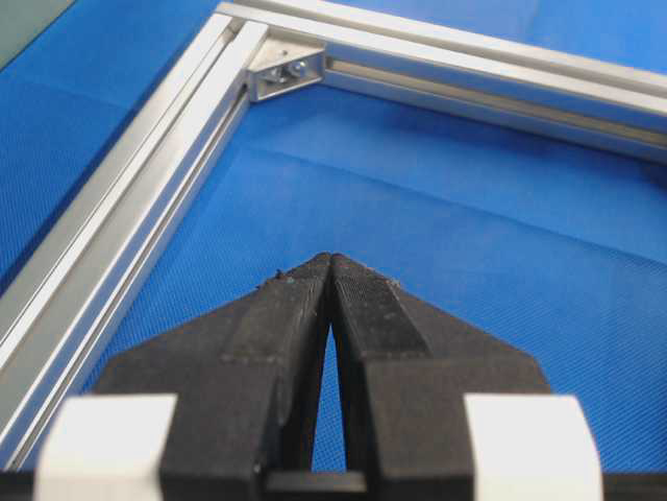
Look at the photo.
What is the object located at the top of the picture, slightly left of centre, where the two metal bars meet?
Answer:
It is a silver metal corner bracket with screws.
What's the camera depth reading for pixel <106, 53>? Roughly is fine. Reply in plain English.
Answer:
The camera sees pixel <106, 53> at a depth of 0.34 m.
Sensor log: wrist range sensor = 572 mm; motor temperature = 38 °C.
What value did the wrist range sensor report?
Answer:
The wrist range sensor reported 572 mm.
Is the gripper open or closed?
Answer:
Closed, or very nearly so.
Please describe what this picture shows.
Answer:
The picture shows a dark gripper with white patches above a blue textured surface bordered by a silver metal profile frame joined at a corner.
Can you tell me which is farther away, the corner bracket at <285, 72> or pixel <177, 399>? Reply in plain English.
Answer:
Between pixel <177, 399> and the corner bracket at <285, 72>, the one that lies farther from the camera is the corner bracket at <285, 72>.
